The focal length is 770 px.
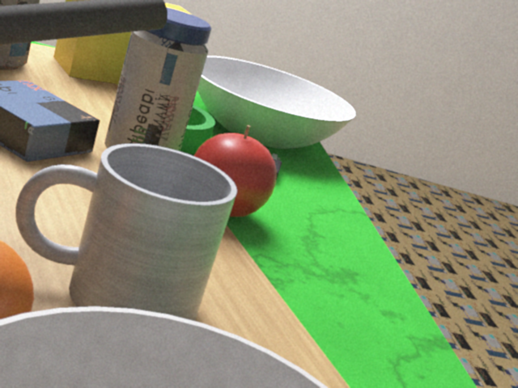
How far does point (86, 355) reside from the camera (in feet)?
1.065

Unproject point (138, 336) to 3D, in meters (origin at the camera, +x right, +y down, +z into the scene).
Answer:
(-0.052, 0.062, 0.335)

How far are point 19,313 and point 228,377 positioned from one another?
95 millimetres

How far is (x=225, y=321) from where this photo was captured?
44.8 cm

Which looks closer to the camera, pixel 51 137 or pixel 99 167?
pixel 99 167

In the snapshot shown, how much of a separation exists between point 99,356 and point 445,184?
12.946 ft

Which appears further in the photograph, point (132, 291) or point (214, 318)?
point (214, 318)

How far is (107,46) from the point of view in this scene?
79.8 cm

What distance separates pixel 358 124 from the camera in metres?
3.972

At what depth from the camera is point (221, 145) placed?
1.848 ft

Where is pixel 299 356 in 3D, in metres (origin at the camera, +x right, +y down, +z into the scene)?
(0.023, 0.092, 0.437)

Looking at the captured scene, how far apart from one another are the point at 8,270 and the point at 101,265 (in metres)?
0.071

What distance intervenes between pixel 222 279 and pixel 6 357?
0.684 feet

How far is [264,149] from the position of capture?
1.894ft

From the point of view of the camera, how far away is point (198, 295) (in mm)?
421

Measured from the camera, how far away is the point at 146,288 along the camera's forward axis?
0.397 metres
